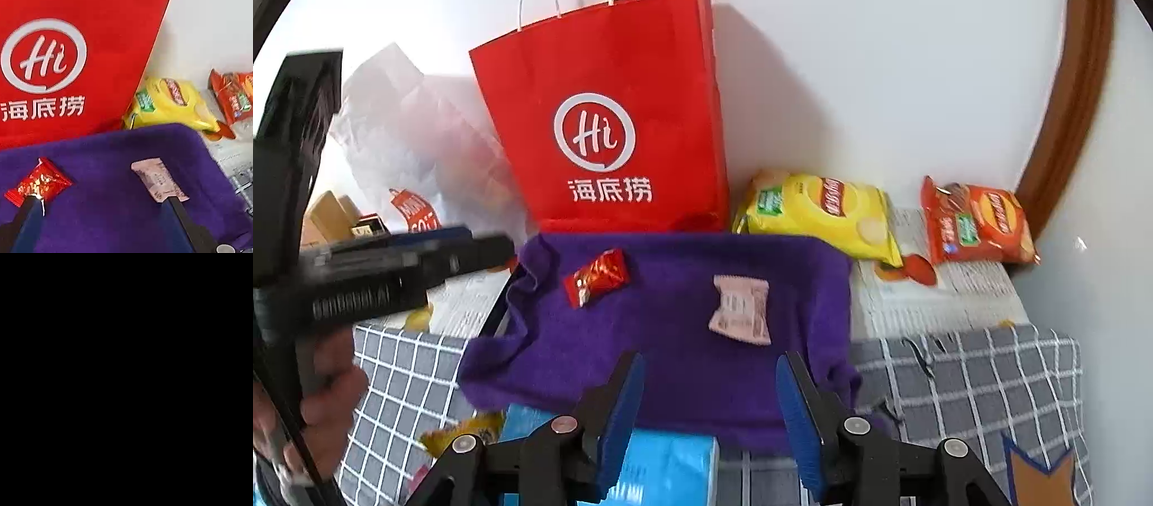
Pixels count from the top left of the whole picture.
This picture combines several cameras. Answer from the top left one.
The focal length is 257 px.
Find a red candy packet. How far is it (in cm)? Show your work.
Pixel: (37, 182)
Edges: (25, 176), (49, 200)
Apparent span = √((49 − 25)² + (200 − 176)²) = 34 px
Real span ≈ 4.0 cm
Distance = focal length × real span / apparent span = 257 × 4.0 / 34 = 30.2 cm
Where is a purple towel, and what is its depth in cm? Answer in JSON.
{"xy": [106, 221], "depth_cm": 29.4}
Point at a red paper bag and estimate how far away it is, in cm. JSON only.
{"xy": [44, 39], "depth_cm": 21.8}
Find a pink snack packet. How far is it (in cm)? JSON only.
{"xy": [157, 180], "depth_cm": 32.6}
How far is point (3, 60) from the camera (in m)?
0.220
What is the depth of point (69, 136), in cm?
32.9
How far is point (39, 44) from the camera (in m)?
0.221
